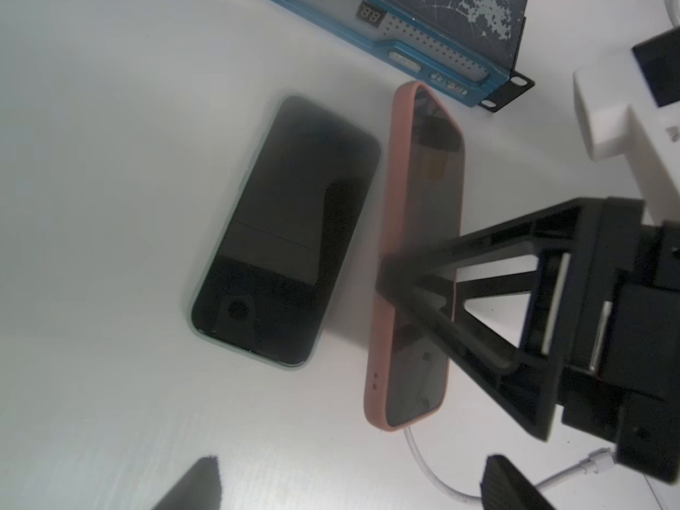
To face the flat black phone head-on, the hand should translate 3.7 centimeters to the left and 0.2 centimeters up.
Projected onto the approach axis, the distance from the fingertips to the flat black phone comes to 13.7 centimeters.
